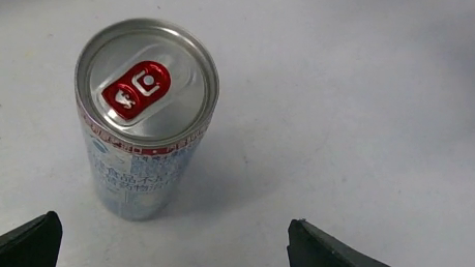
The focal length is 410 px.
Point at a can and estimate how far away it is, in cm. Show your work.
Position in the image: (146, 124)
Edge pixels: (83, 131), (216, 101)
Apparent span = √((216 - 83)² + (131 - 101)²) = 136 px
Real span ≈ 5.0 cm
Distance = focal length × real span / apparent span = 410 × 5.0 / 136 = 15.1 cm
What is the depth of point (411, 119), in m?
0.32
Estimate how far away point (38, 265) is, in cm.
13.0
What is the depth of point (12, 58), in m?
0.28
